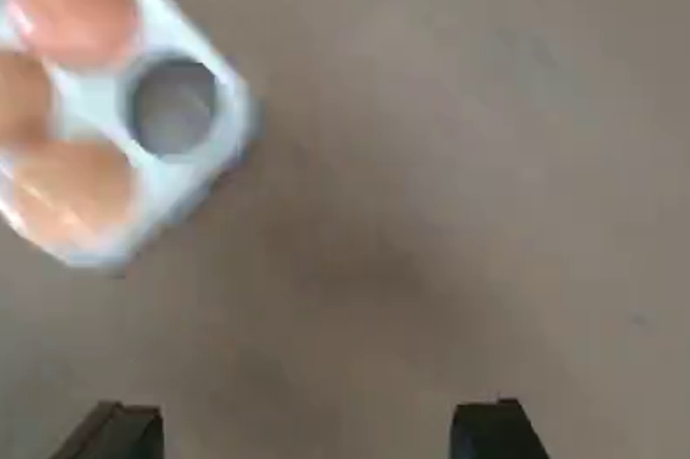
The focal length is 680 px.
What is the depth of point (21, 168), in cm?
24.8
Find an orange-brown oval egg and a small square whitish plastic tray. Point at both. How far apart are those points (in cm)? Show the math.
Orange-brown oval egg: pixel (72, 196), depth ~ 24.9 cm
Small square whitish plastic tray: pixel (95, 100), depth ~ 25.7 cm
Offset in the image plane ~ 3.7 cm
Depth offset = 25.7 - 24.9 = 0.8 cm
Total distance = sqrt(offset in the image plane**2 + depth offset**2) = sqrt(3.7**2 + 0.8**2) = 3.8 cm
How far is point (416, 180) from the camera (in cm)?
28.7
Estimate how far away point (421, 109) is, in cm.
28.2
